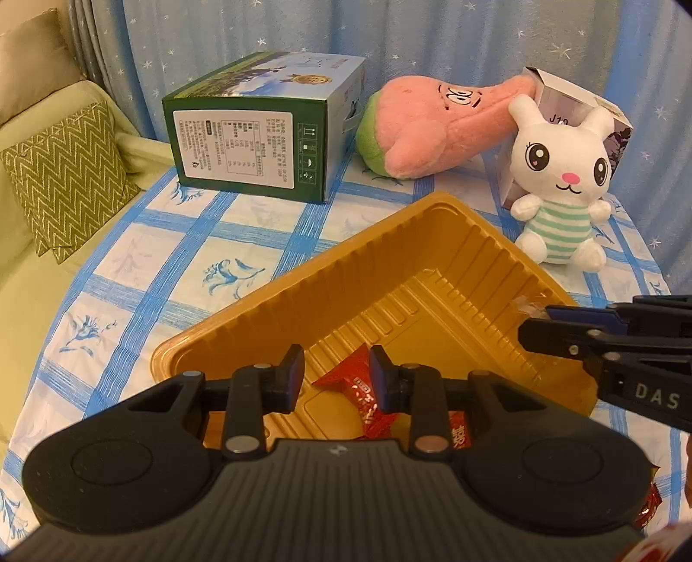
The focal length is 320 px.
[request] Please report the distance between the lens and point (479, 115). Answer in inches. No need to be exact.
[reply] Around 13 in.
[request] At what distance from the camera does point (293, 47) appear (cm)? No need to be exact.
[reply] Estimated at 55 cm.
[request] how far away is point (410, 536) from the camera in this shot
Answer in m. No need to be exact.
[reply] The depth is 0.04 m.
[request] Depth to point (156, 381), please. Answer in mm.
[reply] It's 166 mm away.
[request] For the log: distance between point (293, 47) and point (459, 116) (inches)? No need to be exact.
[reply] Approximately 17 in.
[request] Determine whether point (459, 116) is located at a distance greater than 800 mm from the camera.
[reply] No.
